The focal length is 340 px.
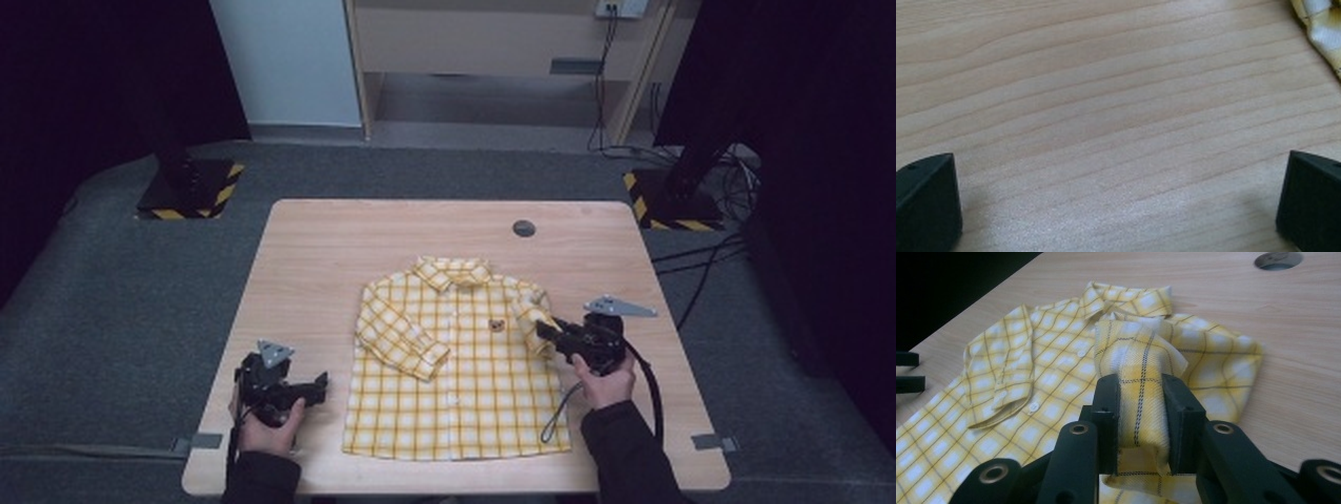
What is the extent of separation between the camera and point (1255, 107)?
12.1cm

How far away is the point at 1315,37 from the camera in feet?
0.45

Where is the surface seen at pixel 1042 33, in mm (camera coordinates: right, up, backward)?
(-30, 36, -131)

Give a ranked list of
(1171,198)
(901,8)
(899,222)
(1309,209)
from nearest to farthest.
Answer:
(899,222) < (1309,209) < (1171,198) < (901,8)

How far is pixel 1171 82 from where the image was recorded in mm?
124

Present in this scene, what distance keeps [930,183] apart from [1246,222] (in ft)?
0.28

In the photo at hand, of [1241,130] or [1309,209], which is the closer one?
[1309,209]

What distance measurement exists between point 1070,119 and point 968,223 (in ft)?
0.15

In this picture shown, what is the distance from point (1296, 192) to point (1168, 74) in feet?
0.19

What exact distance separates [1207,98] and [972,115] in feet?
0.27

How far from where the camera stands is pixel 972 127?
10.8 cm

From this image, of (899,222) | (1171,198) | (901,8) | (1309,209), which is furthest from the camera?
(901,8)

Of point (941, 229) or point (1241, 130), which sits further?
point (1241, 130)

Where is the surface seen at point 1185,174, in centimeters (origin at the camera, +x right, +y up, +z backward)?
(2.1, -1.5, -10.6)

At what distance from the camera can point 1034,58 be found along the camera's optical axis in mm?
124

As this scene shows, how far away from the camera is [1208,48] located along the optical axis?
0.13 metres

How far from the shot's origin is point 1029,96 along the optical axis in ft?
0.38

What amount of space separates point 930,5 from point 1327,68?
157 mm

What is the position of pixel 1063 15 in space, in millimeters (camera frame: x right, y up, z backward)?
(-23, 45, -136)

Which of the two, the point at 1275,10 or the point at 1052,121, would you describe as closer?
the point at 1052,121

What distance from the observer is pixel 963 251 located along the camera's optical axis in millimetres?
89

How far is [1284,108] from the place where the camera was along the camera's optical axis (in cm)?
12.2
